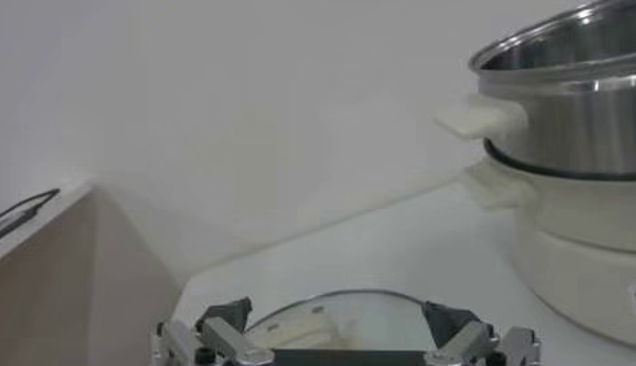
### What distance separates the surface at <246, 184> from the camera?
around 69.2 centimeters

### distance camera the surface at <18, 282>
around 72.4 centimeters

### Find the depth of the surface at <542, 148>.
around 30.2 centimeters

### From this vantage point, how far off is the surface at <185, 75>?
around 63.9 centimeters

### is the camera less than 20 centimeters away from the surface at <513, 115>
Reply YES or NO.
NO

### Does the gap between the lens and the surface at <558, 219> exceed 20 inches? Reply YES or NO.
NO

